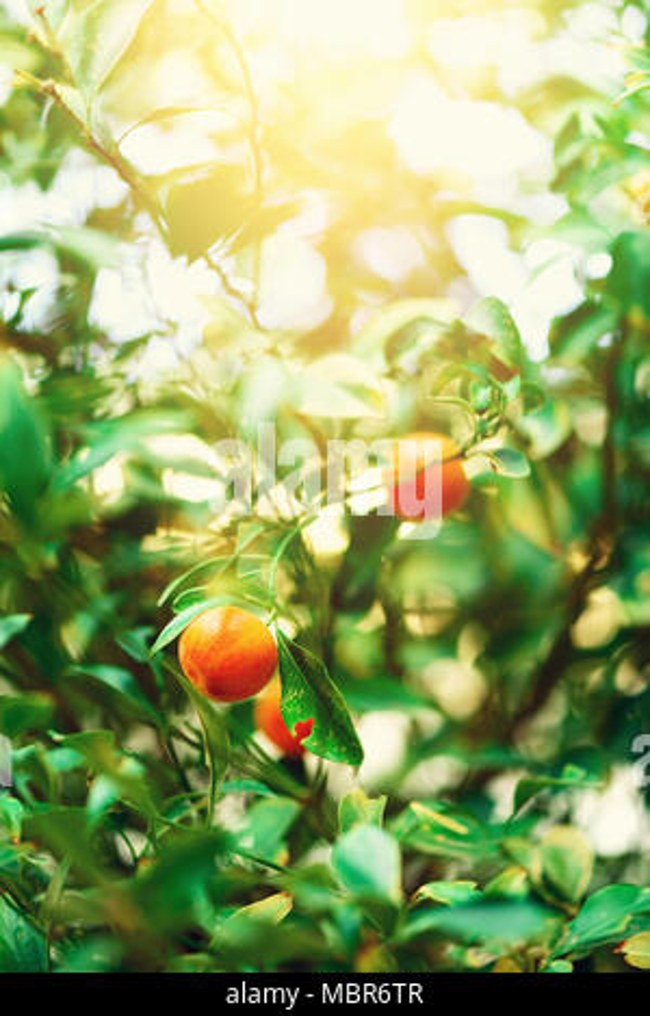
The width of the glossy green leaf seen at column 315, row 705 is 27mm.
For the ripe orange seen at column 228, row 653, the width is 46mm.
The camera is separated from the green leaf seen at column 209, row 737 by 603mm.
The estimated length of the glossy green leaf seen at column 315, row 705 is 67mm.
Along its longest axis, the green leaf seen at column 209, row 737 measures 69mm.
